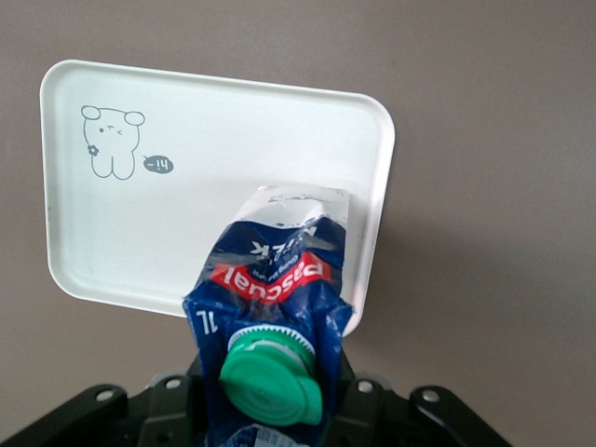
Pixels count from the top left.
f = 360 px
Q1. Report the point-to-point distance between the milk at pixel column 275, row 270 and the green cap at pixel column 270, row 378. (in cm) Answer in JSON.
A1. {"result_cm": 3.7}

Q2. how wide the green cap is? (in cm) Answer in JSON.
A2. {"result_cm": 2.8}

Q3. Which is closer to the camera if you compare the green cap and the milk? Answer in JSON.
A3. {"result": "green cap"}

